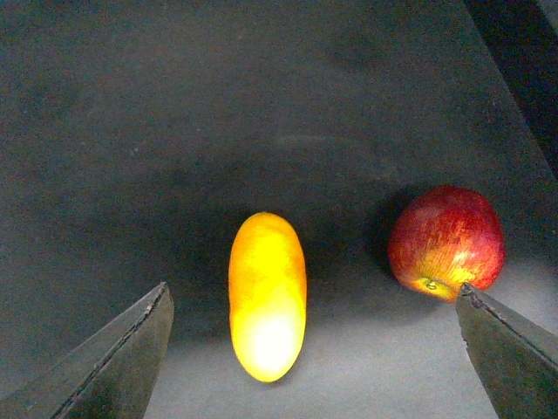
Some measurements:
Operator: Shifting the gripper to the camera's right: is that moving closer to the red apple?
Robot: yes
Operator: Mirror the photo across its vertical centre line. From the mango, which way is the red apple now, right or left?
Robot: left
